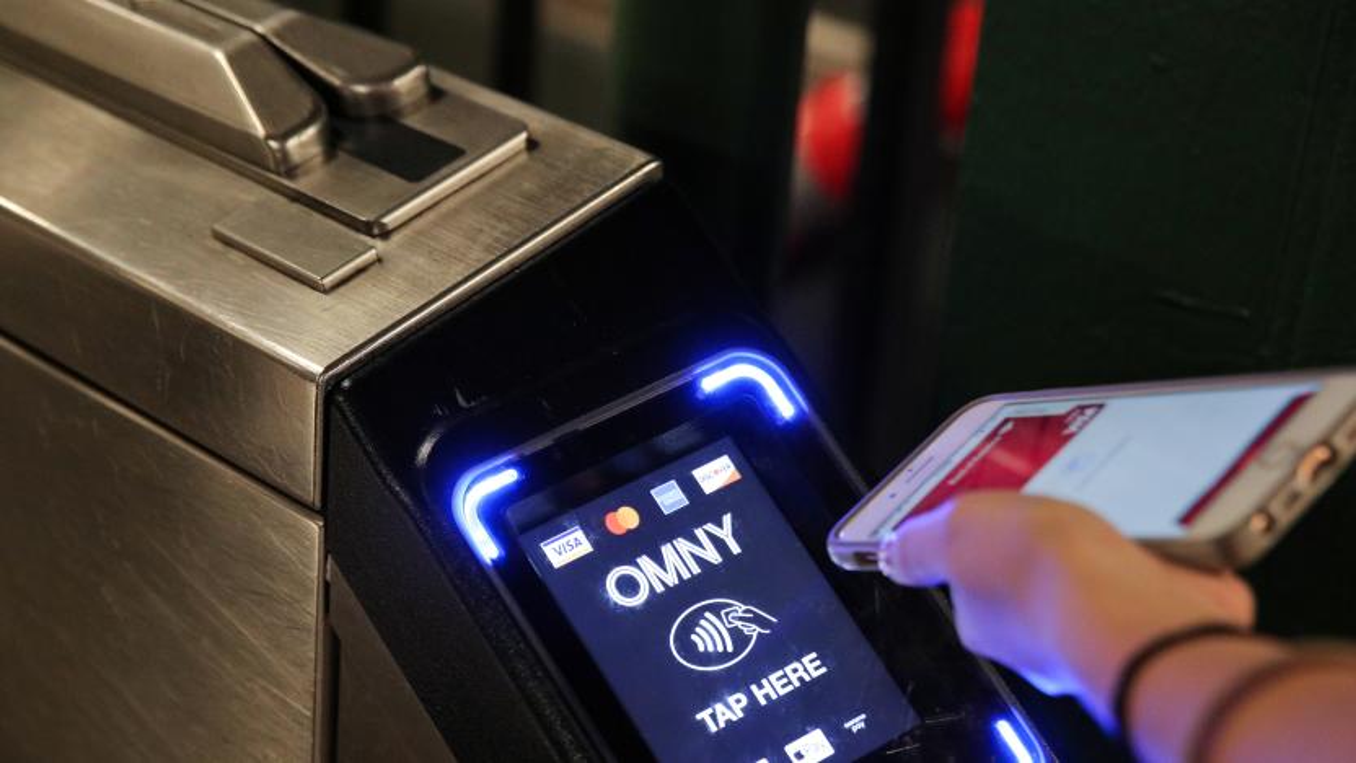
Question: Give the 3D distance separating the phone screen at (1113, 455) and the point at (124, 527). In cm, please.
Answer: Somewhere around 29.8 centimetres.

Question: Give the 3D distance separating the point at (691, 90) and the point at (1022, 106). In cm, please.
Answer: Somewhere around 11.8 centimetres.

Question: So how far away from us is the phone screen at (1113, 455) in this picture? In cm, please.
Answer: Maybe 63.9 centimetres.

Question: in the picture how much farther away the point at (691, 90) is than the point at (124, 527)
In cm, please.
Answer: The point at (691, 90) is farther by 17.3 centimetres.

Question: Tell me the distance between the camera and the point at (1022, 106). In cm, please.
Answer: Depth: 91.6 centimetres.

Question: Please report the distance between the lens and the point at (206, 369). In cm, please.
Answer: It's roughly 73.5 centimetres from the lens.

